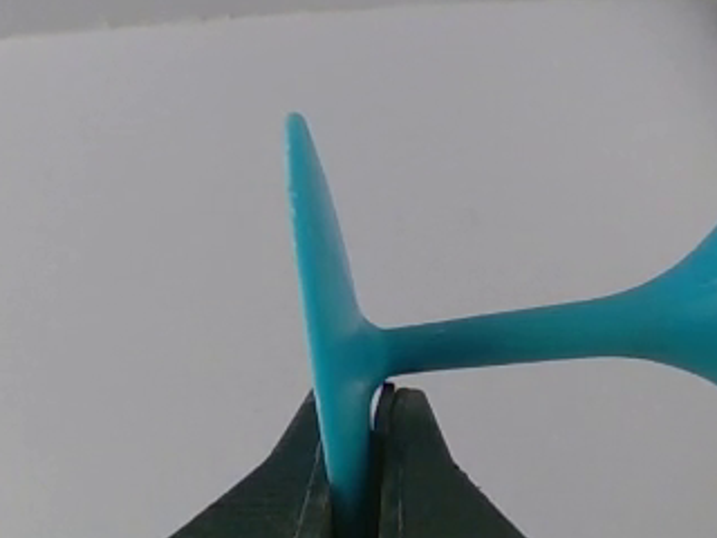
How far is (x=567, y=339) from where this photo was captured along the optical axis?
133 mm

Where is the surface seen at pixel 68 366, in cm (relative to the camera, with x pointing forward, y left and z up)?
(41.6, 13.5, -4.6)

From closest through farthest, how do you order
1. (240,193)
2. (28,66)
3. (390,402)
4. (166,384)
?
(390,402) < (166,384) < (240,193) < (28,66)

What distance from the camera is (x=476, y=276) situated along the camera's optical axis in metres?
0.470

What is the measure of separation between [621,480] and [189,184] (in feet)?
0.904

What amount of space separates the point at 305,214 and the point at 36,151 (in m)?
0.423

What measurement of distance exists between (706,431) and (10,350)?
33.7 centimetres

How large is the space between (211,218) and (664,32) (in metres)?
0.357

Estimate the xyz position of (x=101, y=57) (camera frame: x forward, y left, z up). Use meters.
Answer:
(0.550, 0.156, 0.129)

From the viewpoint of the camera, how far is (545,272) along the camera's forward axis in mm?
475

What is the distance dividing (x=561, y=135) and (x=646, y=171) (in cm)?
5.7

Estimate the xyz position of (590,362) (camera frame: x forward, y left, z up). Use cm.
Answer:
(44.1, -11.9, -4.8)

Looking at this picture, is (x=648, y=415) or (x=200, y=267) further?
(x=200, y=267)

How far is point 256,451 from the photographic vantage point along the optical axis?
398 millimetres

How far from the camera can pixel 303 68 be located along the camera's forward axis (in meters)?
0.559

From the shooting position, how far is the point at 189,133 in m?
0.515

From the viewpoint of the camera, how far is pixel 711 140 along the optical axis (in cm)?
55.2

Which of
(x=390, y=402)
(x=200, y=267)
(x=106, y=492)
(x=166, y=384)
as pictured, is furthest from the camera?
(x=200, y=267)

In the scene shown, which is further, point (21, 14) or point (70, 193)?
point (21, 14)

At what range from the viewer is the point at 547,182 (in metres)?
0.516

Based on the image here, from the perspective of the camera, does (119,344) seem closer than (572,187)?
Yes

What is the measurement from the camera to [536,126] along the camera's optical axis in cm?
54.6

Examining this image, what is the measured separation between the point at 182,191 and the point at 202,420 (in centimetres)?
14.1
